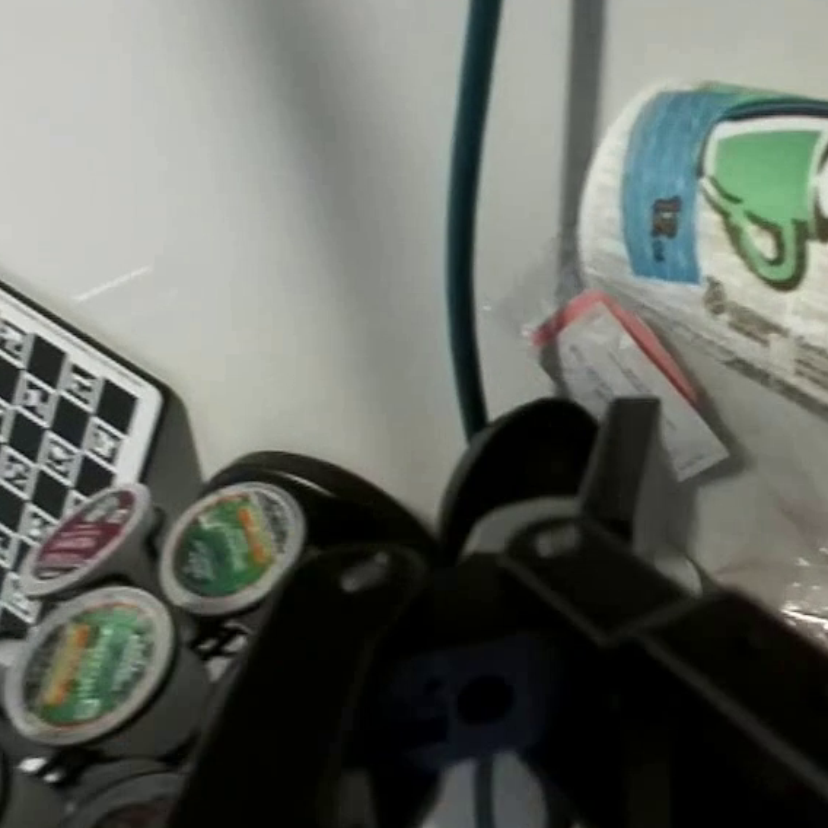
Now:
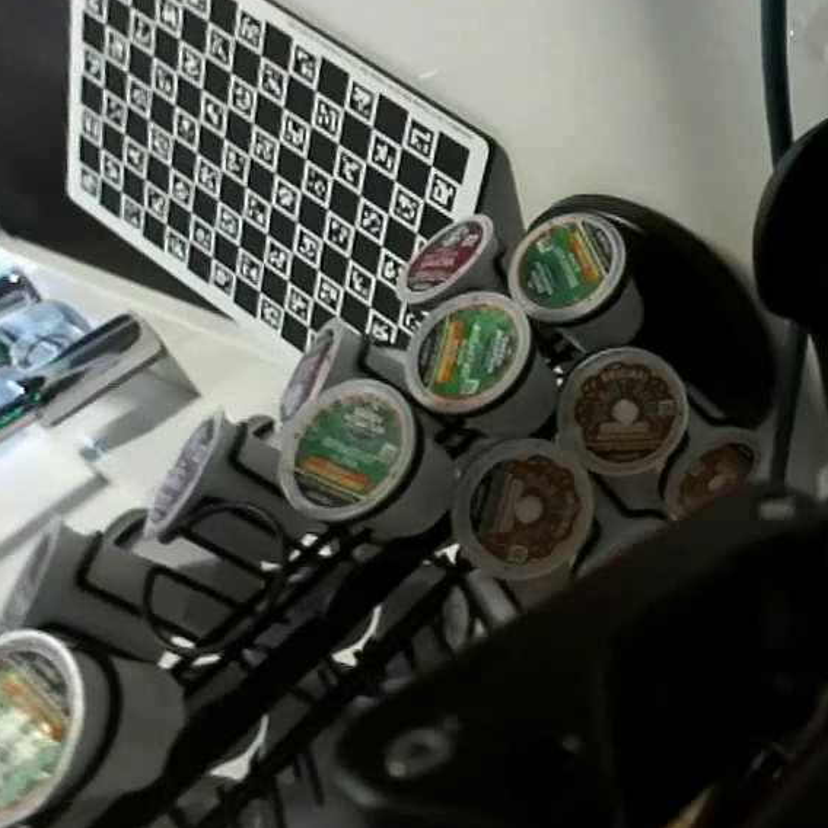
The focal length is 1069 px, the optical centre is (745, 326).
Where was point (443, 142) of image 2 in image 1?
[108, 388]
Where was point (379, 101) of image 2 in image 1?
[33, 341]
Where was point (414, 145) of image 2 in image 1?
[73, 390]
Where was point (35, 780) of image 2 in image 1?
out of view
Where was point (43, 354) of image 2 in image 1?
out of view
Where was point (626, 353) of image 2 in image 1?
hidden
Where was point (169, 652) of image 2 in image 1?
out of view
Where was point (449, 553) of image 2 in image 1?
out of view
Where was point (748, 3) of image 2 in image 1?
[441, 273]
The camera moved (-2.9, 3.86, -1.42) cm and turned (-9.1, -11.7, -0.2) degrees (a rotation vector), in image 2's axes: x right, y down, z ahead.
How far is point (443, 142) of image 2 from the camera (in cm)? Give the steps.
Same point in image 1: (108, 388)
Lens distortion: small
With the camera's turn undone = (108, 388) rotated by (9.1, 11.7, 0.2) degrees = (374, 218)
Disparity in y = 218 - 142 = 76 px
Pixels from centre = 218 - 326 = -108 px
Depth = (focal length · move down - pixels from centre · move ahead) / disparity = (1069 · 3.86 - (-108) · (-1.42)) / 76 = (4126.34 - 153.36) / 76 = 3972.98 / 76 = 52.3 cm
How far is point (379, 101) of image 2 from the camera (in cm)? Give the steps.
Same point in image 1: (33, 341)
Lens distortion: small
With the camera's turn undone = (33, 341) rotated by (9.1, 11.7, 0.2) degrees = (309, 175)
Disparity in y = 175 - 101 = 74 px
Pixels from centre = 175 - 326 = -151 px
Depth = (focal length · move down - pixels from centre · move ahead) / disparity = (1069 · 3.86 - (-151) · (-1.42)) / 74 = (4126.34 - 214.42) / 74 = 3911.92 / 74 = 52.9 cm
